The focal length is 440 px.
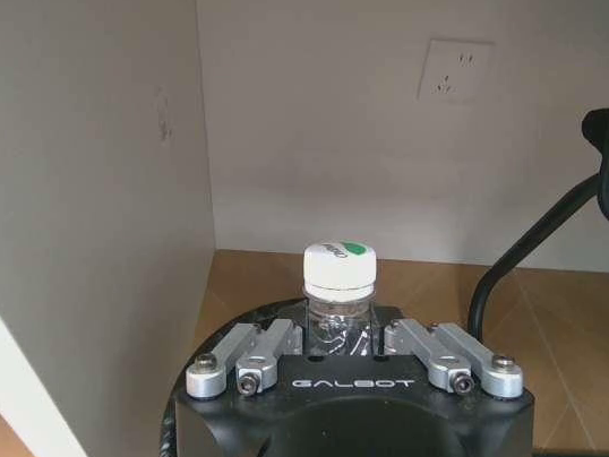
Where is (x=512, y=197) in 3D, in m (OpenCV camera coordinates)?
(0.346, -0.052, 0.724)

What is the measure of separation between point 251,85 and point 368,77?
0.161 m

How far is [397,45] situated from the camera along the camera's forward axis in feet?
1.883

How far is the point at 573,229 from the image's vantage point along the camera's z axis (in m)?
0.803

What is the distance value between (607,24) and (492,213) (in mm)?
317

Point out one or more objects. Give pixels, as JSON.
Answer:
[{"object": "wooden floor", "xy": [569, 335]}, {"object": "small clear bottle", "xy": [340, 290]}]

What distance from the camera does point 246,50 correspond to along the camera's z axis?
1.889ft

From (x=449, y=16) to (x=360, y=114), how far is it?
0.564 feet

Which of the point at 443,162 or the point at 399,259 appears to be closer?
the point at 443,162

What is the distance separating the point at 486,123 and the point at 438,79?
0.106 metres

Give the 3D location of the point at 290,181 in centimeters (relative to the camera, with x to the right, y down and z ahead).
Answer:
(-2.2, -7.6, 71.0)

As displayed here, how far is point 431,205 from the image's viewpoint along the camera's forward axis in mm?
741

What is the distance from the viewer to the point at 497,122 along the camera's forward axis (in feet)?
2.099

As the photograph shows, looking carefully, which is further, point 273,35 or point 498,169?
point 498,169

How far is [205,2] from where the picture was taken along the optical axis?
0.543 metres

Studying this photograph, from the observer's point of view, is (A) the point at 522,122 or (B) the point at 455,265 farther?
(B) the point at 455,265

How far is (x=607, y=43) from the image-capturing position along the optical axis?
22.41 inches

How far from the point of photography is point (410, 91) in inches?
24.07
